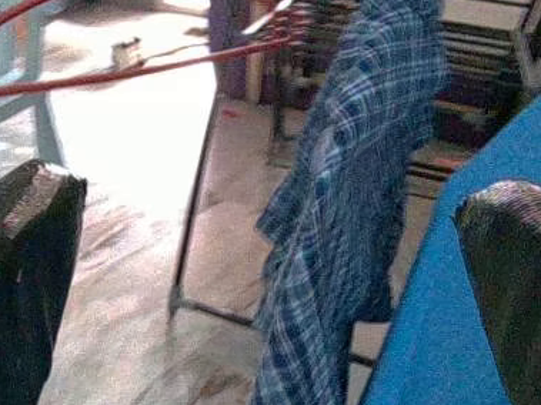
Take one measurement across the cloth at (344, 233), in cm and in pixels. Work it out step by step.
Actual span ≈ 13.8 cm
Opposite edges: (262, 214), (396, 245)
Span in the image = √((396 − 262)² + (245 − 214)²) = 138 px
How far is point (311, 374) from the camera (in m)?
0.457
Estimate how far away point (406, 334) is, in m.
0.367
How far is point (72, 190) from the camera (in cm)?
9.0
